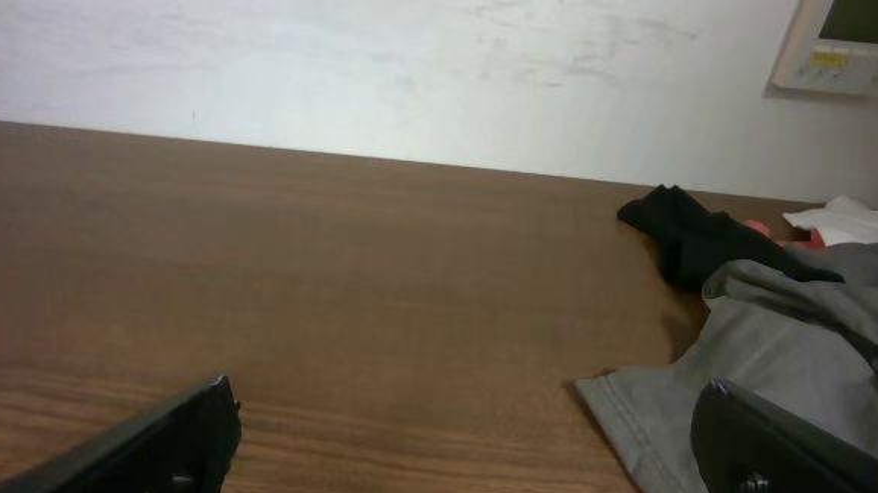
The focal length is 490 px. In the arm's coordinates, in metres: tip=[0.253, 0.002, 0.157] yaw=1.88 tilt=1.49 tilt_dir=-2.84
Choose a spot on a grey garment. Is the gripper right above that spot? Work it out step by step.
Grey garment: at (839, 348)
Where the gripper would land: below the picture
Offset right in the picture: about 0.240 m
Offset up in the picture: about 0.159 m
Picture right, in the arm's axes = (cos(yaw), sin(yaw)) = (cos(1.88), sin(1.88)) = (-0.304, 0.953)
Picture up, in the arm's axes = (-sin(yaw), cos(yaw)) = (-0.953, -0.304)
Move = offset right * picture right + offset up * picture up = 0.240 * (-0.304, 0.953) + 0.159 * (-0.953, -0.304) = (-0.224, 0.180) m
Goal = tip + move = (0.253, 0.002) + (-0.224, 0.180) = (0.029, 0.182) m
Length of the move = sqrt((-0.224)^2 + 0.180^2) = 0.287 m
Lined up (within 0.02 m)? 0.287 >= 0.02, so no
